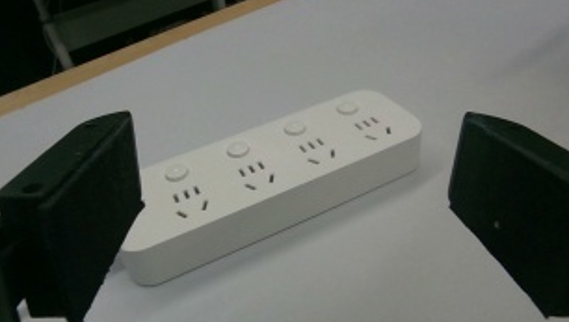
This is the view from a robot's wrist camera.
Which is farther out, pixel (95, 86) or pixel (268, 268)? Tell me briefly.
Pixel (95, 86), I'd say.

Which is farther out, pixel (298, 99) or pixel (209, 250)? Tell me briefly.
Pixel (298, 99), I'd say.

Which is farther out, pixel (428, 293) or pixel (211, 66)? Tell me briefly.
Pixel (211, 66), I'd say.

Along the viewing direction, how far away is pixel (157, 300) (m)? Roughly is fine. Tell me briefly.
Looks like 0.22 m.

How much is the distance from pixel (298, 99) to pixel (95, 86) (m)? Roughly is fine. Tell me briefly.
About 0.23 m apart.

